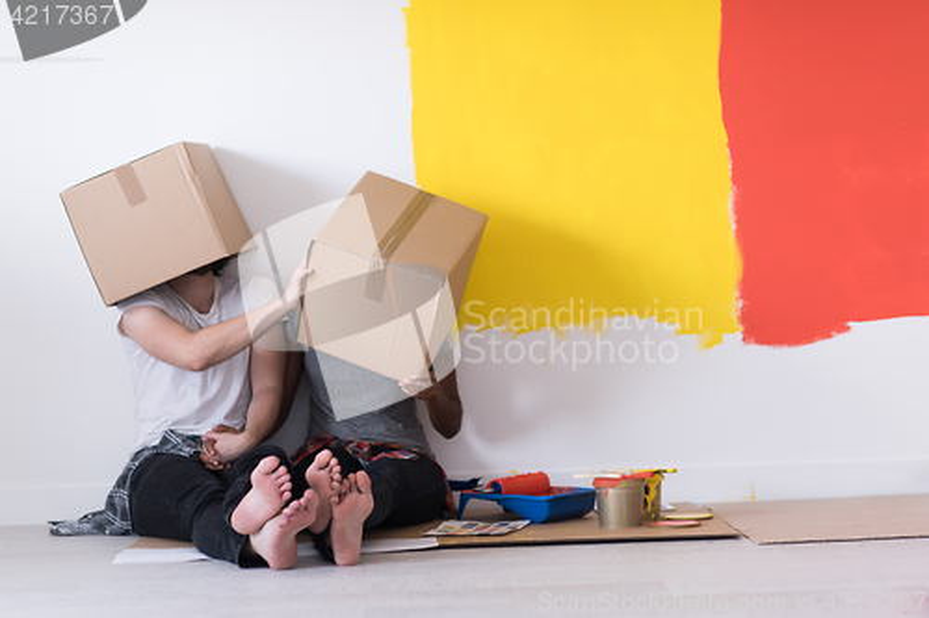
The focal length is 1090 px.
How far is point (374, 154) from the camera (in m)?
3.35
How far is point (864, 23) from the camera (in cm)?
345.0
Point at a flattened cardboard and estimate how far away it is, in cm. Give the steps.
Position in the image: (517, 537)
Opposite edges: (127, 548), (734, 531)
Apparent span = sqrt((734 - 127)**2 + (548 - 531)**2) = 607 px
Actual span ~ 160.9 cm
Distance = focal length * actual span / apparent span = 1090 * 160.9 / 607 = 288.9 cm
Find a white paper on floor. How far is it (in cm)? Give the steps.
Position in the image: (300, 552)
Opposite edges: (114, 559), (437, 544)
Apparent span = sqrt((437 - 114)**2 + (559 - 544)**2) = 323 px
Actual span ~ 79.7 cm
Distance = focal length * actual span / apparent span = 1090 * 79.7 / 323 = 269.0 cm
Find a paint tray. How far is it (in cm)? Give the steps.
Position in the image: (539, 503)
Opposite edges: (459, 503), (593, 502)
Apparent span = sqrt((593 - 459)**2 + (503 - 502)**2) = 134 px
Actual span ~ 37.3 cm
Distance = focal length * actual span / apparent span = 1090 * 37.3 / 134 = 303.4 cm
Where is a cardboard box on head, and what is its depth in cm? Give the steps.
Position in the image: (389, 277)
Opposite edges: (353, 362), (424, 192)
Apparent span = sqrt((424 - 353)**2 + (362 - 192)**2) = 184 px
Actual span ~ 46.7 cm
Distance = focal length * actual span / apparent span = 1090 * 46.7 / 184 = 276.6 cm
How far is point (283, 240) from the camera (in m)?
3.32
